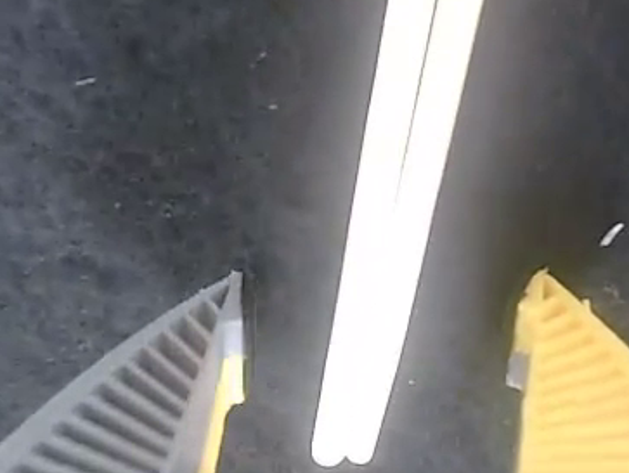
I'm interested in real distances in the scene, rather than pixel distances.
line length the spot at <541, 226> to the spot at <198, 70> - 5.5 cm
the spot at <539, 390> distance from viewpoint - 10.0 cm
camera depth of the spot at <198, 70> - 11.0 cm
the spot at <326, 252> / the spot at <539, 390> distance - 3.7 cm
the spot at <326, 252> camera distance - 12.0 cm
point-to-point distance the spot at <309, 37>–the spot at <395, 75> - 1.3 cm
the spot at <309, 37> distance to camera - 10.6 cm
